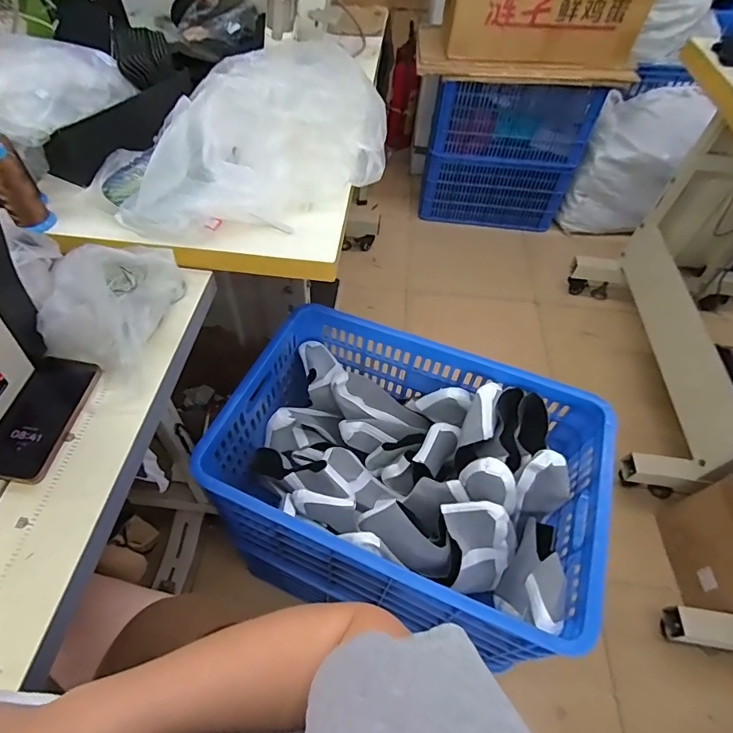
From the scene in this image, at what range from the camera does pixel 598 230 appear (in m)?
1.963

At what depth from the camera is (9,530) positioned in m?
0.408

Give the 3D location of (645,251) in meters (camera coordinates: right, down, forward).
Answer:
(0.889, -0.365, 1.532)

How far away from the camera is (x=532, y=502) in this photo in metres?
0.766

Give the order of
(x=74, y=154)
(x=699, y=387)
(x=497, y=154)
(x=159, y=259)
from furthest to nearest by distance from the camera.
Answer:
(x=497, y=154) → (x=699, y=387) → (x=74, y=154) → (x=159, y=259)

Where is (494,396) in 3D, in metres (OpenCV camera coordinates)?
(0.219, 0.055, 0.797)

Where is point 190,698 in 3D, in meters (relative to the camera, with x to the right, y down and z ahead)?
(-0.117, 0.219, 0.277)

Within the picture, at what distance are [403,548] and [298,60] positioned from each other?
0.905 m

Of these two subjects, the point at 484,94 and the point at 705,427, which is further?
the point at 484,94

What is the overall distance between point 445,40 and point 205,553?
6.012 feet

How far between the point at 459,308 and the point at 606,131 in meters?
0.844

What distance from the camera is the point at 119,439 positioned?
0.479 metres

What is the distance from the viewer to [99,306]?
51.8 centimetres

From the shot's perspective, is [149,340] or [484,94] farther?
[484,94]

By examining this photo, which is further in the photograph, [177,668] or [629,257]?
[629,257]

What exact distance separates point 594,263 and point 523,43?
0.769 metres

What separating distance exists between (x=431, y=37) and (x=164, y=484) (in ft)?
5.977

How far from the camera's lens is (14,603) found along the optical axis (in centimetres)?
37.6

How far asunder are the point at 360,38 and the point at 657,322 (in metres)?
1.174

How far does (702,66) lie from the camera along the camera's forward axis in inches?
45.66

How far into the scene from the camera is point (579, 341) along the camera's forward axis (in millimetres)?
1635

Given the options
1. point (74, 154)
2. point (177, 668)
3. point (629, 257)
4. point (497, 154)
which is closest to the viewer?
point (177, 668)

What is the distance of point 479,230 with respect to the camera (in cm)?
194.8
